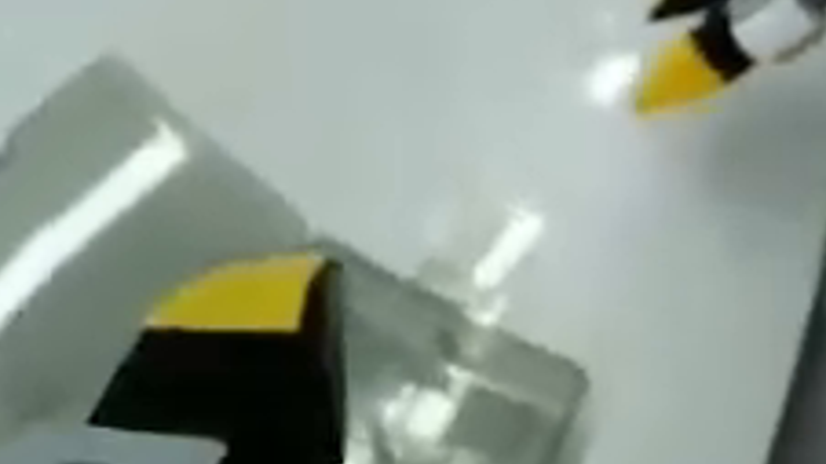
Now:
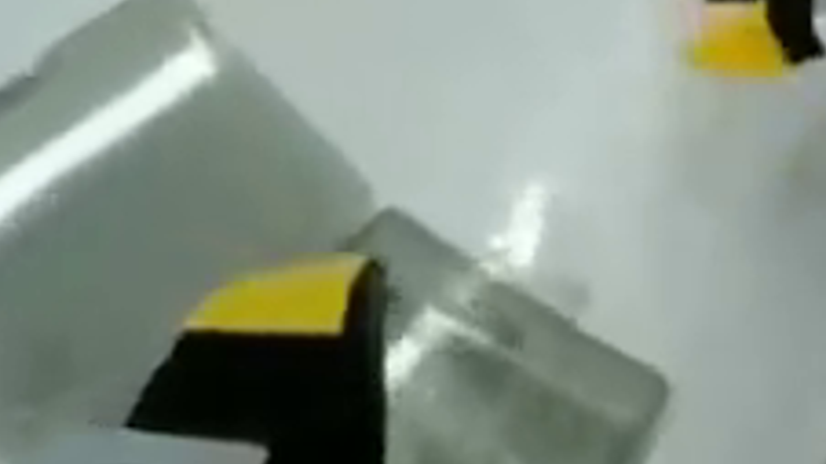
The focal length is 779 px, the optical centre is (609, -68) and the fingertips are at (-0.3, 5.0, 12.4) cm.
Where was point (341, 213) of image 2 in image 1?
[287, 244]
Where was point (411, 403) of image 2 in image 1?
[370, 417]
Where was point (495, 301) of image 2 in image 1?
[436, 316]
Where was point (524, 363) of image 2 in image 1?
[464, 368]
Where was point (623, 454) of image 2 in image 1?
[557, 443]
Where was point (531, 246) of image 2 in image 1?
[465, 262]
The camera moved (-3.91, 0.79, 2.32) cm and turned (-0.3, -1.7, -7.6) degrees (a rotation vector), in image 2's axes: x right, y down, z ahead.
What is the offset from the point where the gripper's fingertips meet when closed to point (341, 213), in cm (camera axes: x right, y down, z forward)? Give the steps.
In image 1: (287, 244)
Lens distortion: too large to triangulate
Estimated depth ≈ 24.5 cm
Right of the camera ≈ -9.2 cm
Down from the camera ≈ 9.7 cm
From the fingertips = (right, down, depth) - fingertips = (-9.2, 9.7, 24.5) - (-0.3, 5.0, 12.4) = (-8.9, 4.7, 12.1) cm
Between the fingers? no
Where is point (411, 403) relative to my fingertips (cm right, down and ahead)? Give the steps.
In image 1: (370, 417)
Lens distortion: too large to triangulate
Estimated depth ≈ 19.8 cm
Right of the camera ≈ -6.0 cm
Down from the camera ≈ 14.2 cm
From the fingertips = (right, down, depth) - fingertips = (-6.0, 14.2, 19.8) - (-0.3, 5.0, 12.4) = (-5.7, 9.2, 7.4) cm
Between the fingers? no
